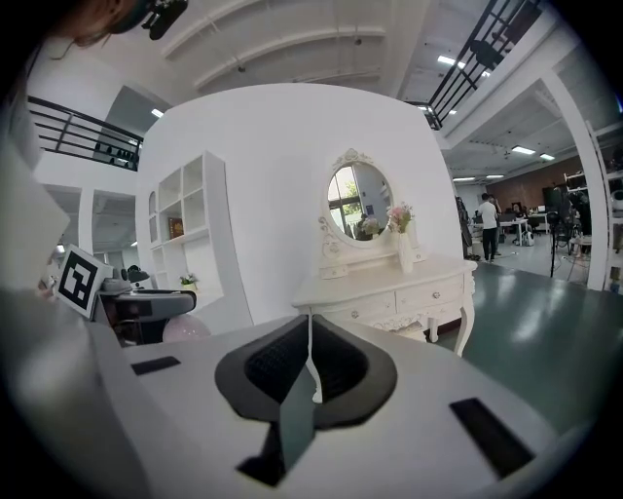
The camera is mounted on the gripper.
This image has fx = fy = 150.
(1) the camera and pixel [434, 194] less than 190 centimeters apart? Return JSON.
Solution: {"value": true}
(2) What distance is there between pixel [427, 230] and pixel [315, 163] (centimeters)? Return JSON.
Solution: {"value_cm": 95.8}
(3) Pixel [177, 210] or pixel [427, 230]: which one is farther away from the camera? Return JSON.
Solution: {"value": "pixel [177, 210]"}
(4) What distance is pixel [315, 163] from the camera at (centimeters)? Return JSON.
Solution: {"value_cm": 99.4}
(5) I'd like the distance from the camera to pixel [279, 219]. Answer in centimeters. Return JSON.
Solution: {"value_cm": 107.0}
(6) What depth would a depth sensor at the camera report for pixel [378, 128] (centimeters)? Return JSON.
Solution: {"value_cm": 90.7}
